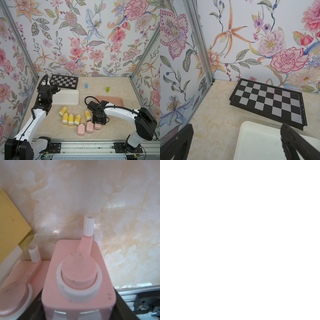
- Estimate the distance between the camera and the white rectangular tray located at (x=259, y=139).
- 332 millimetres.
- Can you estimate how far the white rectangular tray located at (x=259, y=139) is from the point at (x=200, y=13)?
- 548 millimetres.
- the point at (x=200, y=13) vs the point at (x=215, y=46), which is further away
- The point at (x=215, y=46).
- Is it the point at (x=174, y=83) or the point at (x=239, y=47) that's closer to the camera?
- The point at (x=174, y=83).
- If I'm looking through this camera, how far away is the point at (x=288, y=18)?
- 342 millimetres.
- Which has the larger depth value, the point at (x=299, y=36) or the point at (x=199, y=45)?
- The point at (x=199, y=45).
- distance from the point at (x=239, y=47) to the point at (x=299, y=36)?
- 261 millimetres.
